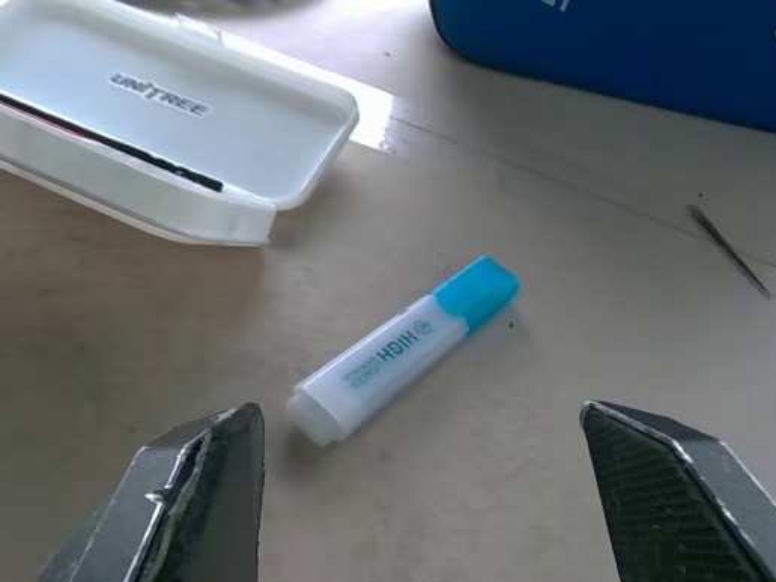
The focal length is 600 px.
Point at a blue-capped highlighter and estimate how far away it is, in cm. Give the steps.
Location: (346, 391)
Endpoints: (383, 323), (422, 371)
Apparent span = √((422 − 383)² + (371 − 323)²) = 62 px
Real span ≈ 2.1 cm
Depth = focal length × real span / apparent span = 600 × 2.1 / 62 = 20.3 cm
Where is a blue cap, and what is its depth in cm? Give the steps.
Location: (483, 286)
Endpoints: (461, 271), (495, 311)
Apparent span = √((495 − 461)² + (311 − 271)²) = 52 px
Real span ≈ 2.0 cm
Depth = focal length × real span / apparent span = 600 × 2.0 / 52 = 23.1 cm
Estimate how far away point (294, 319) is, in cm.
21.3
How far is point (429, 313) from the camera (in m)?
0.210
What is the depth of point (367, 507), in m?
0.178
